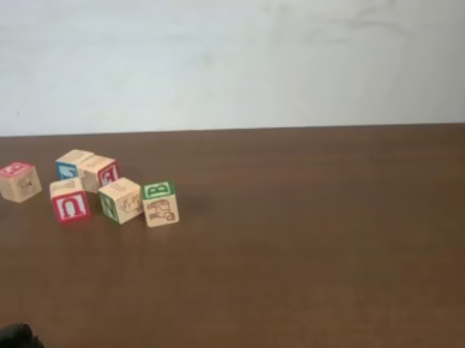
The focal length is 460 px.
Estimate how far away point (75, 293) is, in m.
0.359
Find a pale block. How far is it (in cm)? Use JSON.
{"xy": [77, 156], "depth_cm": 50.2}
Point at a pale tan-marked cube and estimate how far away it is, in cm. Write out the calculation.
Position in the image: (16, 176)
Edges: (11, 165), (25, 200)
Size in the image = √((25 - 11)² + (200 - 165)²) = 38 px
Real size ≈ 4.0 cm
Depth = focal length · real size / size in the image = 460 · 4.0 / 38 = 48.4 cm
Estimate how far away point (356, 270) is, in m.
0.369
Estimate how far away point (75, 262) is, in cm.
39.3
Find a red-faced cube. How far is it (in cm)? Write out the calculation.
Position in the image: (67, 190)
Edges: (65, 179), (73, 221)
Size in the image = √((73 - 65)² + (221 - 179)²) = 43 px
Real size ≈ 4.2 cm
Depth = focal length · real size / size in the image = 460 · 4.2 / 43 = 44.9 cm
